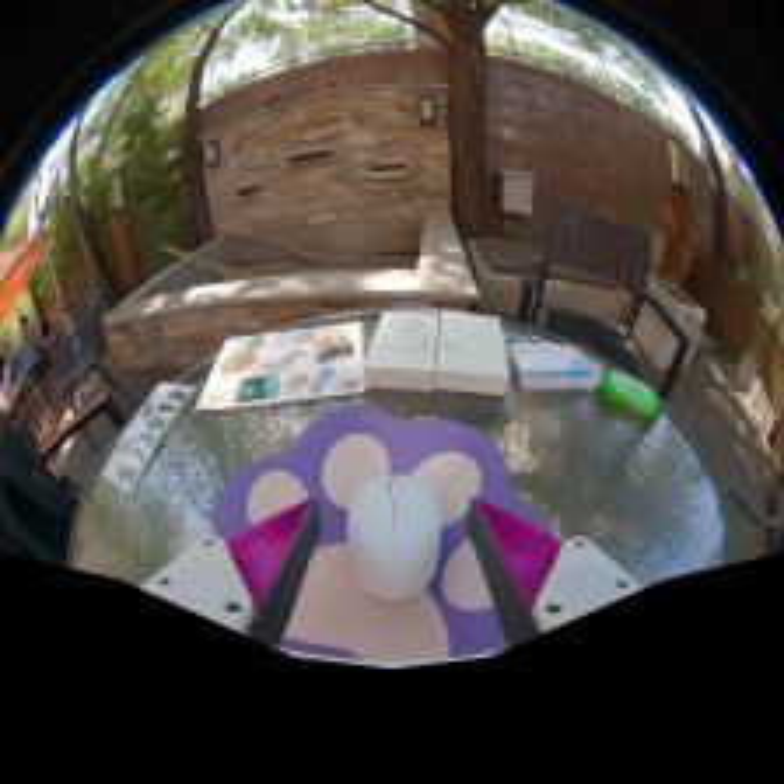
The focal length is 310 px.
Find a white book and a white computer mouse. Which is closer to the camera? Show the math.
White book: pixel (470, 351), depth ≈ 33.0 cm
White computer mouse: pixel (393, 533), depth ≈ 16.8 cm
Compare the depths: 16.8 < 33.0
Closer: white computer mouse
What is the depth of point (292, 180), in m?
2.360
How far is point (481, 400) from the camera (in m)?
0.311
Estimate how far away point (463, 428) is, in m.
0.283
